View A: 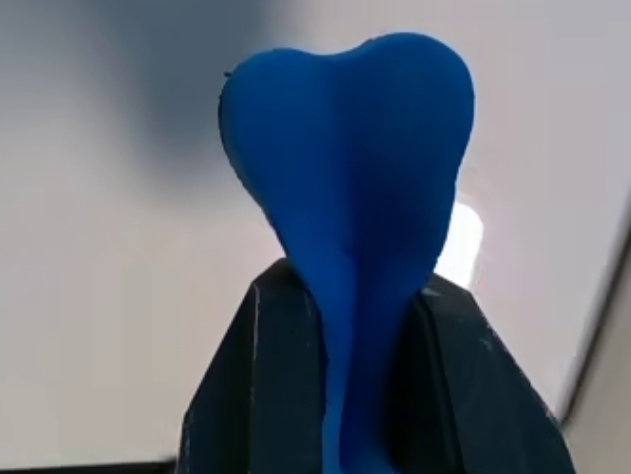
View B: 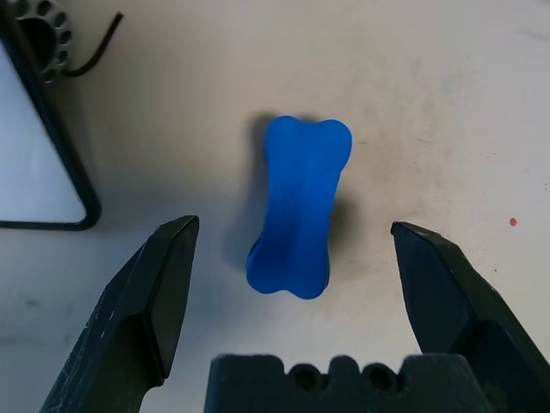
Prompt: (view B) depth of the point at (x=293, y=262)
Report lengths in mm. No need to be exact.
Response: Close to 123 millimetres.

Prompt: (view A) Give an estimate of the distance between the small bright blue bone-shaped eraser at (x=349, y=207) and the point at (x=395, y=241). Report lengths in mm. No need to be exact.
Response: I get 8 millimetres.

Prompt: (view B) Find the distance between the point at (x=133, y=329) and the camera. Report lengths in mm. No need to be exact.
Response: Close to 72 millimetres.

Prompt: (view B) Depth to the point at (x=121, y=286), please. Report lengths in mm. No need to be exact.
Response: It's 78 millimetres away.

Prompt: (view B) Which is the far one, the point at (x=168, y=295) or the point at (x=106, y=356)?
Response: That would be the point at (x=168, y=295).

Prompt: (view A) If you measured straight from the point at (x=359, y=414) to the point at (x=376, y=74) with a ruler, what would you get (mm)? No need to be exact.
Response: 50 millimetres

